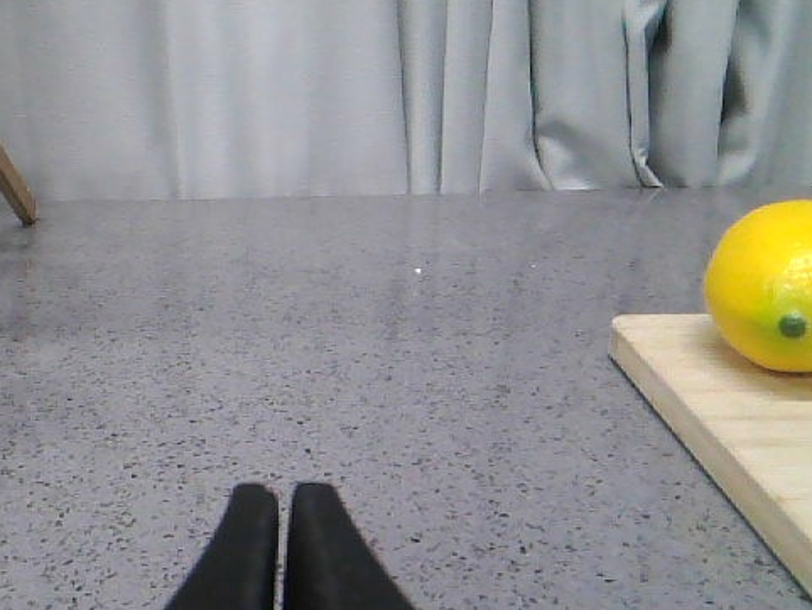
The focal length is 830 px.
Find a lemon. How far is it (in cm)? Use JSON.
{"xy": [768, 284], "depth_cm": 30.2}
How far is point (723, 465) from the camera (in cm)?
28.3
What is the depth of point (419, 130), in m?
0.686
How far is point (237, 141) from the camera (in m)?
0.690
